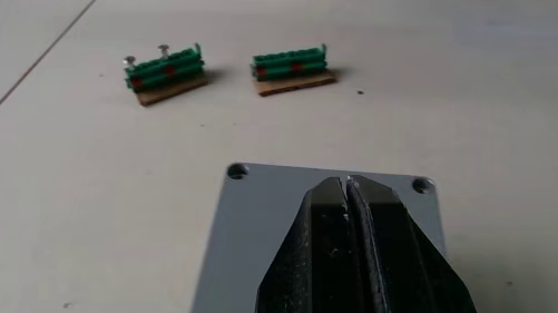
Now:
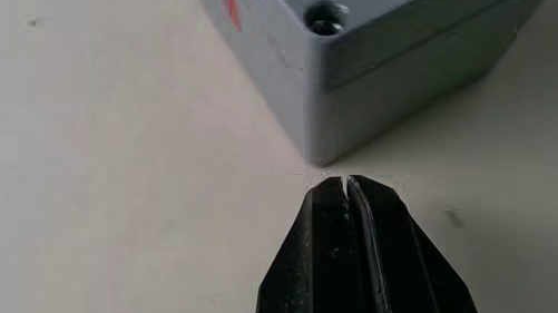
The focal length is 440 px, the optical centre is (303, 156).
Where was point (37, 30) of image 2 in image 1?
[77, 297]
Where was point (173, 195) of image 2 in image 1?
out of view
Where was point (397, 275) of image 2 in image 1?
on the gripper
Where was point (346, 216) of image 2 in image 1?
on the gripper
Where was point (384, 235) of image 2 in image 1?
on the gripper
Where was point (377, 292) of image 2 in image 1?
on the gripper
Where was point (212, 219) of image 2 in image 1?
out of view
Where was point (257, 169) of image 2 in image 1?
out of view
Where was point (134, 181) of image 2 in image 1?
out of view
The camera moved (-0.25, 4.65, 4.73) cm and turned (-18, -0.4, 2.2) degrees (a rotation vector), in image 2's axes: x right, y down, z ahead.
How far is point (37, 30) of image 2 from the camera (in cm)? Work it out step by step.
Same point in image 1: (77, 297)
Lens distortion: small
Without the rotation = (77, 297) rotated by (18, 0.4, -2.2) degrees = (95, 162)
Disparity in y = 162 − 30 = 132 px
Pixels from centre = 162 − 156 = 6 px
Depth = (focal length × move down − pixels from centre × move ahead) ÷ disparity = (440 × 4.65 − 6 × 4.73) ÷ 132 = (2046 − 28.38) ÷ 132 = 2017.62 ÷ 132 = 15.3 cm
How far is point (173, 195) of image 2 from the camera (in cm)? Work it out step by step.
Same point in image 1: out of view, so can't triangulate
Depth by eye ≈ 12.5 cm
